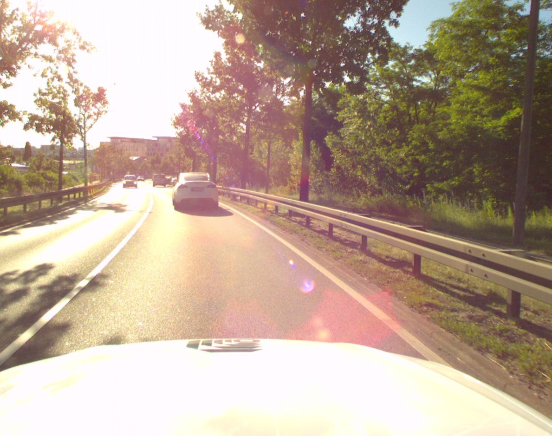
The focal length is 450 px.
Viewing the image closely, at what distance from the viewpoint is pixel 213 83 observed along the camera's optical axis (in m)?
25.6

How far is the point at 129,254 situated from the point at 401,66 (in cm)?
3340

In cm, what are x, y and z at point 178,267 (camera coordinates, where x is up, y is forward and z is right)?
(-78, 728, -163)

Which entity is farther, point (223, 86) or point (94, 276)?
point (223, 86)

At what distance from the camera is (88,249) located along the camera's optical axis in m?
8.69

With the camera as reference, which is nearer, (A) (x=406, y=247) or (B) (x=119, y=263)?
(A) (x=406, y=247)

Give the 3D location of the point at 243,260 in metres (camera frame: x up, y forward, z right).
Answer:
(-0.71, 7.88, -0.62)

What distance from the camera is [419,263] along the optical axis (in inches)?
291

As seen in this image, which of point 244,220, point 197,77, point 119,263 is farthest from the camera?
point 197,77

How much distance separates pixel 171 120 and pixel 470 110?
1339 inches

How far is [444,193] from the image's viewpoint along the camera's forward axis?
21919 mm

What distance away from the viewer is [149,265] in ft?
24.1

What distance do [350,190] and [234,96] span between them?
9.37 metres

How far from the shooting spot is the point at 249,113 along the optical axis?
2671 centimetres

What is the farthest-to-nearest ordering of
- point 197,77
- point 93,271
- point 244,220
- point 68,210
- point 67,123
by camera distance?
point 197,77 → point 67,123 → point 68,210 → point 244,220 → point 93,271

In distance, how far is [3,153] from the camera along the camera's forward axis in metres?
28.2

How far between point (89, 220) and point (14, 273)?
8090 millimetres

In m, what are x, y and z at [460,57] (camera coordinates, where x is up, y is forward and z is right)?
(8.34, 24.23, 9.38)

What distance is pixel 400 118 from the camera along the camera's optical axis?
3507 cm

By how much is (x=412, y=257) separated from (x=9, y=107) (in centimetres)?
1200

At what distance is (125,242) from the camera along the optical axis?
9.68 meters

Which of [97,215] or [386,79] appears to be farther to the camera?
[386,79]

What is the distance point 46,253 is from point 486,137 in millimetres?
17600
